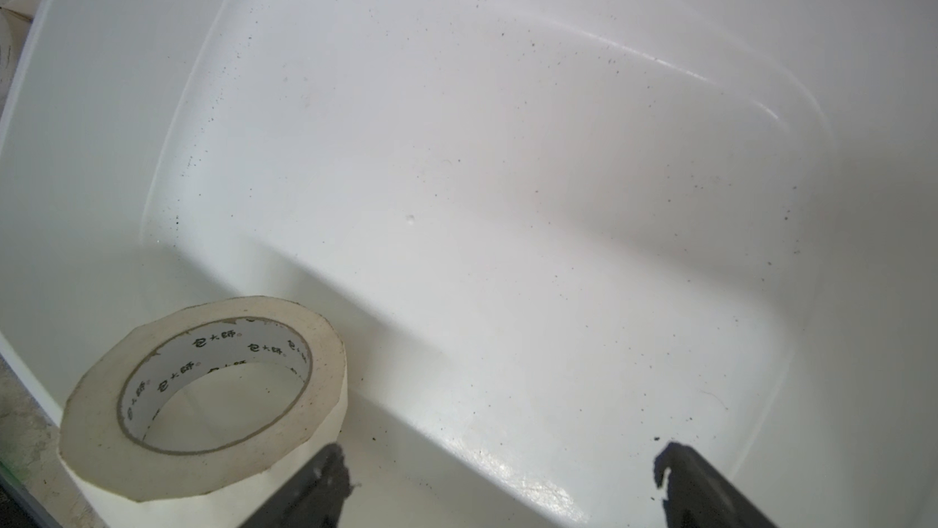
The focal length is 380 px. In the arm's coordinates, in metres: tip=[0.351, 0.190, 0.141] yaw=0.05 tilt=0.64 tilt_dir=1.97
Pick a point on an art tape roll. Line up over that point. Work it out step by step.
Art tape roll: at (165, 498)
Going straight down, the gripper lands at: (563, 384)
Gap right in the image ~ -0.155 m
Gap up in the image ~ -0.034 m
Image right, in the arm's axes = (cos(yaw), sin(yaw)) = (cos(0.05), sin(0.05)) = (0.999, 0.050)
Image up, in the arm's axes = (-sin(yaw), cos(yaw)) = (-0.050, 0.999)
Move = gap right * image right + gap up * image up = -0.155 * (0.999, 0.050) + (-0.034) * (-0.050, 0.999) = (-0.153, -0.042) m
Goal = tip + move = (0.351, 0.190) + (-0.153, -0.042) = (0.198, 0.148) m
Length of the move = sqrt((-0.153)**2 + (-0.042)**2) = 0.159 m
Already lined up (within 0.02 m)? 0.159 >= 0.02, so no
